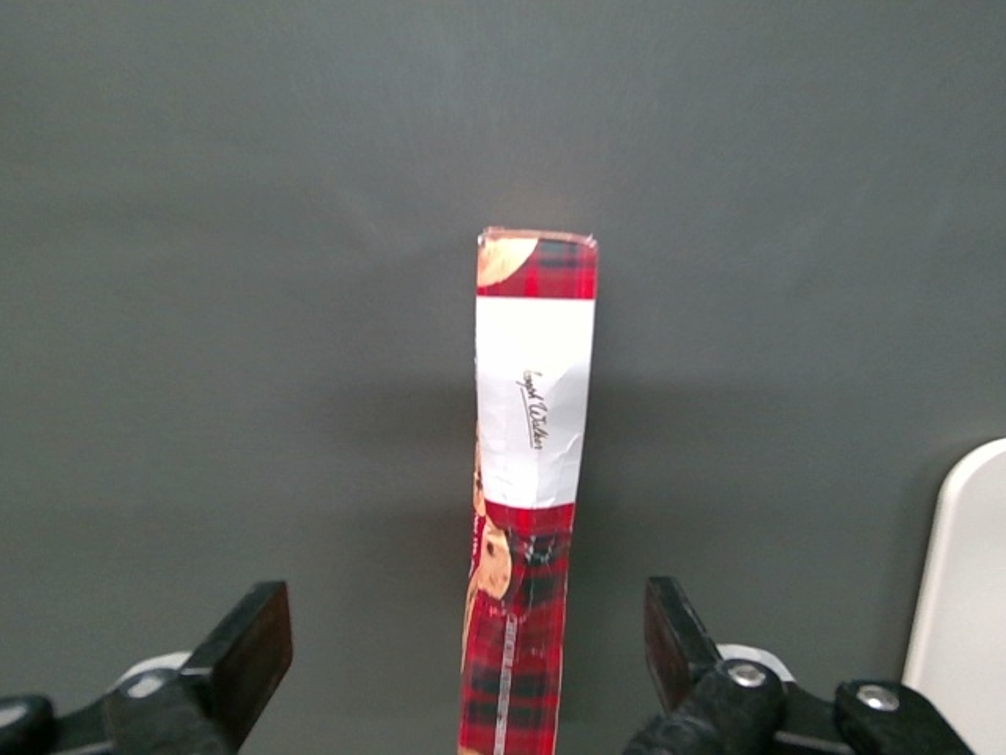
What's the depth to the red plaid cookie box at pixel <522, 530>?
9.3 inches.
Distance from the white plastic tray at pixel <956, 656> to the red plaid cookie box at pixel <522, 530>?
10.8 inches.
